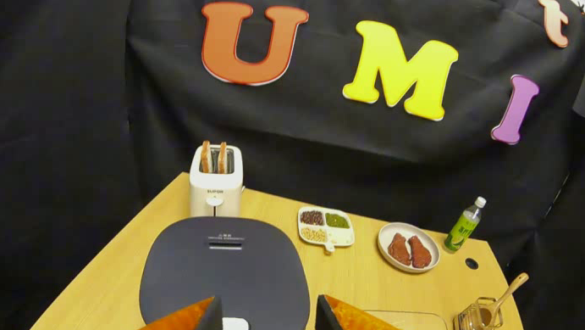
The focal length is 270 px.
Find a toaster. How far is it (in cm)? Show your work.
Pixel: (217, 187)
Endpoints: (190, 179), (242, 179)
Apparent size = 242 - 190 = 52 px
Actual size: about 11.0 cm
Depth = focal length * actual size / apparent size = 270 * 11.0 / 52 = 57.1 cm
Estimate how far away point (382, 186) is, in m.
0.85
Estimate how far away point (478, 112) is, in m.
0.66
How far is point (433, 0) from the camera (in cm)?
51.1
